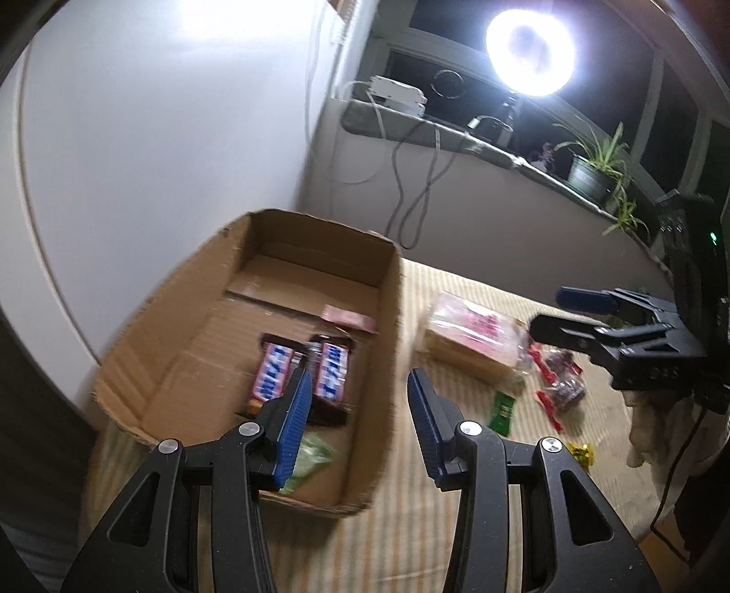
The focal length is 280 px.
* **the point at 386,395 observed depth:** 0.16 meters.
* **the point at 421,70 observed depth:** 1.40 meters.
* **the point at 299,470 observed depth:** 0.15 meters.
* **the point at 433,76 observed depth:** 1.41 meters.
* **the point at 296,260 observed depth:** 0.32 meters.
* **the point at 488,278 observed depth:** 0.75 meters.
* **the point at 373,329 distance from lens:** 0.26 meters.
